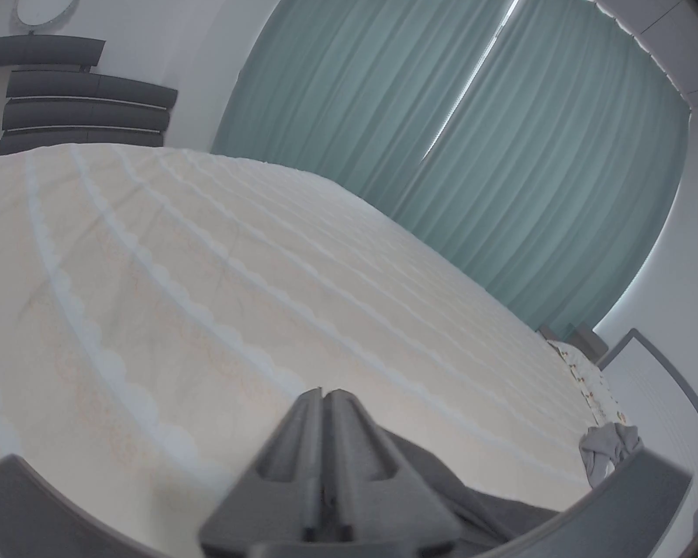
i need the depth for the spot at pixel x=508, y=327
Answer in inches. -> 27.3 in or so.
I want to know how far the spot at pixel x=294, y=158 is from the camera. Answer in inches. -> Depth: 57.9 in.
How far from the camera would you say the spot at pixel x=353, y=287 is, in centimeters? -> Close to 31.0 cm.
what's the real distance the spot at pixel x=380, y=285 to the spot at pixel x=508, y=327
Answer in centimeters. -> ~62.0 cm
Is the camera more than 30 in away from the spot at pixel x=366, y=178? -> yep
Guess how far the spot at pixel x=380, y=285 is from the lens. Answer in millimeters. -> Close to 365 mm.
